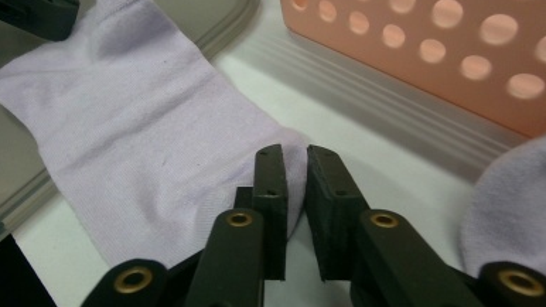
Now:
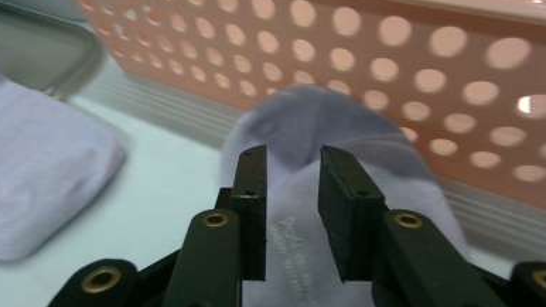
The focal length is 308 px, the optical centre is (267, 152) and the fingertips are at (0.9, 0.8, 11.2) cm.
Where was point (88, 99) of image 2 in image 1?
[243, 62]
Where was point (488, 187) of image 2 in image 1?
out of view
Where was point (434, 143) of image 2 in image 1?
out of view
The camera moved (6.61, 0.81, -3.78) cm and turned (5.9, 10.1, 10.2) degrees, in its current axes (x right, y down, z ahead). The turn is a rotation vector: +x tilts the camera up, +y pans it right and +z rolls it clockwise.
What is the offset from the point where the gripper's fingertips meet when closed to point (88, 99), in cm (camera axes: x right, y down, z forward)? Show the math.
Match in image 1: (243, 62)
Lens distortion: small
With the camera's turn undone = (243, 62) rotated by (-5.9, -10.1, -10.2) degrees = (175, 104)
Parallax in x = 175 - 88 = 87 px
Pixels from centre = 175 - 267 = -92 px
Depth = (focal length * move right - pixels from centre * move ahead) / parallax = (308 * 6.61 - (-92) * (-3.78)) / 87 = (2035.88 - 347.76) / 87 = 1688.12 / 87 = 19.4 cm
Right of the camera = (x - centre x) * depth / focal length = (88 - 267) * 19.4 / 308 = -11.3 cm
Down from the camera = (y - centre y) * depth / focal length = (99 - 152) * 19.4 / 308 = -3.3 cm
Offset = (right, down, depth) - fingertips = (-11.3, -3.3, 19.4) - (0.9, 0.8, 11.2) = (-12.2, -4.1, 8.2) cm
Between the fingers? no
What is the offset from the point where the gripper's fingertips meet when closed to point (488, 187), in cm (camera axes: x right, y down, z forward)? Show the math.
Match in image 1: out of view, so can't triangulate
Depth by eye ~ 12.8 cm
Right of the camera = (x - centre x) * depth / focal length = (488 - 267) * 12.8 / 308 = 9.2 cm
Down from the camera = (y - centre y) * depth / focal length = (187 - 152) * 12.8 / 308 = 1.5 cm
Offset = (right, down, depth) - fingertips = (9.2, 1.5, 12.8) - (0.9, 0.8, 11.2) = (8.3, 0.7, 1.6) cm
Between the fingers? no
